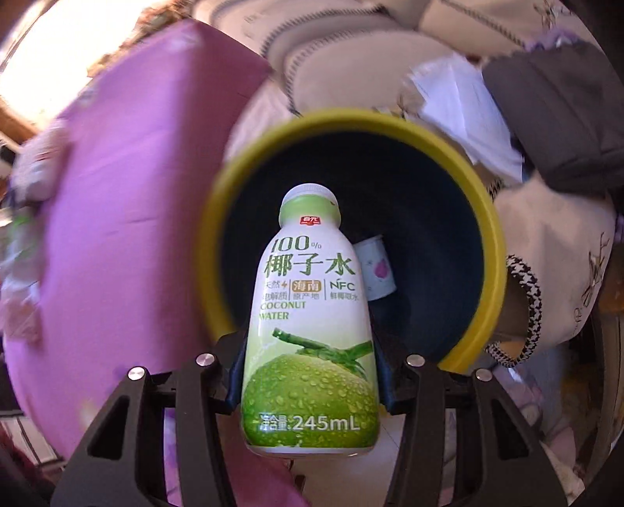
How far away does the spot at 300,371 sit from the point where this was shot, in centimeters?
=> It's about 6.9 cm away.
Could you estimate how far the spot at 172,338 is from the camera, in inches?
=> Its depth is about 4.5 in.
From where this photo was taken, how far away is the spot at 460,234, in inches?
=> That's 7.0 in.
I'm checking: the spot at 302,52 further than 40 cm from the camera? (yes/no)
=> yes
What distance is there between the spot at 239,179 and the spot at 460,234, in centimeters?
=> About 19.0 cm.
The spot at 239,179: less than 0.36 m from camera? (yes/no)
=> yes
